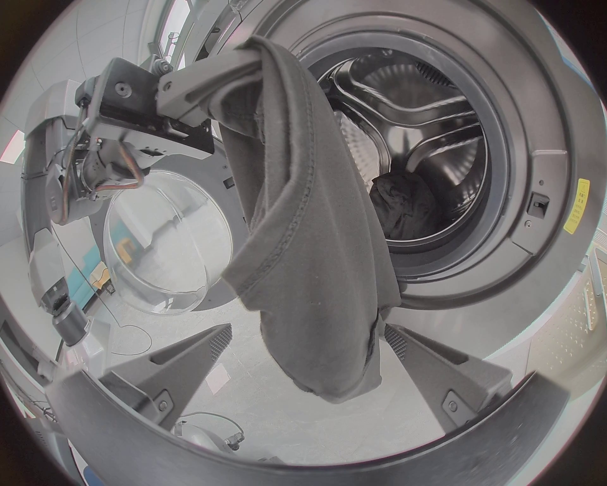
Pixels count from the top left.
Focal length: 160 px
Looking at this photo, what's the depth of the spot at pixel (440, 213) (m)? Approximately 0.299m.
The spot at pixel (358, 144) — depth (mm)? Roughly 408mm from the viewpoint.
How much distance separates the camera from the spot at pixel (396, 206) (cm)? The spot at pixel (396, 206) sits about 31.0cm away.
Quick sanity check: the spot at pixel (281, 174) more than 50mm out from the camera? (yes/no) yes
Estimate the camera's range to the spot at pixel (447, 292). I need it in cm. It's 18.4cm away.
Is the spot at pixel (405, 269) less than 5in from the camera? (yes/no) no
